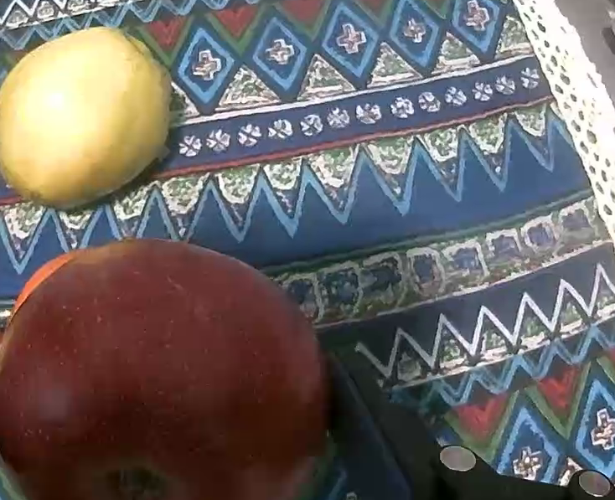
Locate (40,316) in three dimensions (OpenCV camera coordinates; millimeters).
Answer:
(-47, 13, 84)

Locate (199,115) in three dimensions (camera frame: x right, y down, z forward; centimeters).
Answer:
(-5.0, -6.3, 23.5)

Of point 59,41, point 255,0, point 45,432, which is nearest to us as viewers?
point 45,432

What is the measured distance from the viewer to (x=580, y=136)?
0.721 ft

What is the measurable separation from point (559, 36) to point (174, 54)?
20.5cm

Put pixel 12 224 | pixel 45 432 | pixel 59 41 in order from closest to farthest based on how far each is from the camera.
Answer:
pixel 45 432 < pixel 59 41 < pixel 12 224

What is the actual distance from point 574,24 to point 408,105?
0.814 meters

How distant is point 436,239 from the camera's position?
217mm

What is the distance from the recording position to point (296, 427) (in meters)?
0.089

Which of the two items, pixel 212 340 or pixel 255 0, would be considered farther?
pixel 255 0

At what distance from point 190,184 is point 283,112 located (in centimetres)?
5.6

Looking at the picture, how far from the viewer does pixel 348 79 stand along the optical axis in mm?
243

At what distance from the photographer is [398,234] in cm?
21.9

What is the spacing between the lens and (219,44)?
24.2 cm

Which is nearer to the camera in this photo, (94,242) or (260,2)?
(94,242)

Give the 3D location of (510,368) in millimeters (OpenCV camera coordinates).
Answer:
(84, 47, 195)

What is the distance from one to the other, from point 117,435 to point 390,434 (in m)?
0.045

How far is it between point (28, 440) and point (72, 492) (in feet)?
0.039

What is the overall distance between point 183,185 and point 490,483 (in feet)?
0.612

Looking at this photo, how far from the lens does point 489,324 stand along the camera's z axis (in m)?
0.200

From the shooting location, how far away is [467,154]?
0.748 feet

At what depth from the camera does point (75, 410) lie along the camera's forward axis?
0.075 m

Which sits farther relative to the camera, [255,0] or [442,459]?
[255,0]
